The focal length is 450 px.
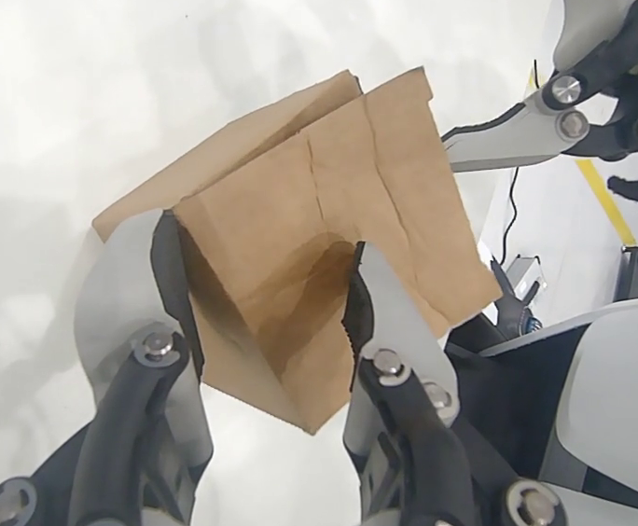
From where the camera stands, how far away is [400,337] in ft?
0.329

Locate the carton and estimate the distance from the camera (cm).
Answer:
[309,221], 12.8 cm

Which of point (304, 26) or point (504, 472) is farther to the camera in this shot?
point (304, 26)

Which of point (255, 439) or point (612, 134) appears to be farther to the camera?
point (255, 439)

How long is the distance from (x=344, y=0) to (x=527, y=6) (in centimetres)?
24.5

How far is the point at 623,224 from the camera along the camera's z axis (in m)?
2.147

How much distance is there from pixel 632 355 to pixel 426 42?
0.317m

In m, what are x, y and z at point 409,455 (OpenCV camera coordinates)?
(0.015, 0.032, 0.075)

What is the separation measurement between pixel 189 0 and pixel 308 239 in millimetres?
136

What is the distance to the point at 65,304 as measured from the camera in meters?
0.157

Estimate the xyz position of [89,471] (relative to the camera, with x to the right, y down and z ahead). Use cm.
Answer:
(-3.5, 3.2, 6.4)

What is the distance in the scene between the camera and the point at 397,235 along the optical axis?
137 millimetres

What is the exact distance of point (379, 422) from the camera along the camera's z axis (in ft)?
0.277

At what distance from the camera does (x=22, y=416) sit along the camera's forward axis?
0.148 metres

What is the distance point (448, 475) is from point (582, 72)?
0.392ft

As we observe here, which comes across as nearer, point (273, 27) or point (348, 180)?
point (348, 180)

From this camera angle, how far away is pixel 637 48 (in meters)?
0.129

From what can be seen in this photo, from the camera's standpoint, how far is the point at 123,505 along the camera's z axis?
0.061 meters
